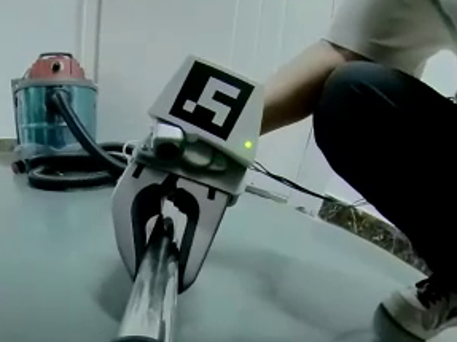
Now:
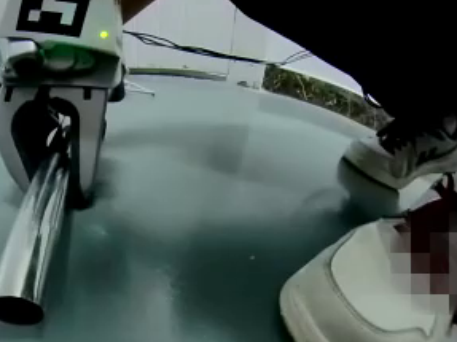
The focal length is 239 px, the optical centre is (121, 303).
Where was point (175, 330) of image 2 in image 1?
out of view
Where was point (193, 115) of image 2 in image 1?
[254, 237]
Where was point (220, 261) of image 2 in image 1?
out of view
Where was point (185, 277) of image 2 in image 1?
out of view
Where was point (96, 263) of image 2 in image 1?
out of view
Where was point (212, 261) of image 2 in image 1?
out of view
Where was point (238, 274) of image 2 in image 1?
out of view
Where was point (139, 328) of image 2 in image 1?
out of view
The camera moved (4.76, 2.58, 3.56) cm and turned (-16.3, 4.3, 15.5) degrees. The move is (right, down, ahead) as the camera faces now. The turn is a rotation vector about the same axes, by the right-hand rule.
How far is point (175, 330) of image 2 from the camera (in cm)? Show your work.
Match in image 1: out of view, so can't triangulate
Estimated depth ≈ 14.4 cm
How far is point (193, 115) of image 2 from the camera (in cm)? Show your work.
Match in image 1: (254, 237)
Lens distortion: too large to triangulate
Estimated depth ≈ 37.0 cm
